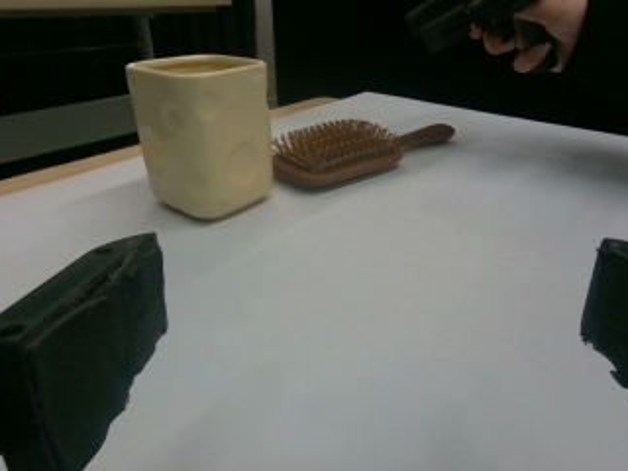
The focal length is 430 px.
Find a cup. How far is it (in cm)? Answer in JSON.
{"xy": [199, 93], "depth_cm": 27.8}
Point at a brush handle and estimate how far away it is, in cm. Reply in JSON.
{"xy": [432, 134], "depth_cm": 49.0}
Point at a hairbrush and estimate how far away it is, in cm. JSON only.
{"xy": [328, 152], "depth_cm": 39.1}
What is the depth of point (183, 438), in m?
0.173
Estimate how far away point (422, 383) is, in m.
0.199
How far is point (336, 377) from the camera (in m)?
0.201
